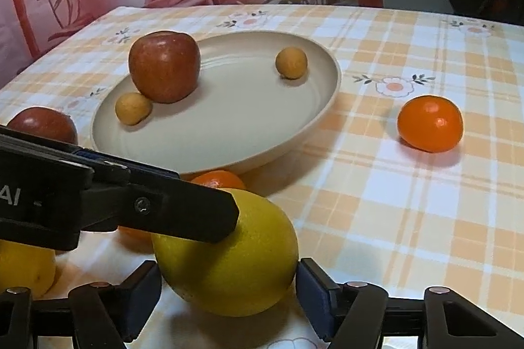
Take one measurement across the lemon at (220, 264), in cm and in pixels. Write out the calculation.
Actual size ≈ 5.1 cm
Edge pixels: (178, 295), (286, 216)
Apparent size = √((286 - 178)² + (295 - 216)²) = 134 px
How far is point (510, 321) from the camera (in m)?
0.127
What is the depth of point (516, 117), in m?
0.213
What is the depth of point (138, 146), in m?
0.285
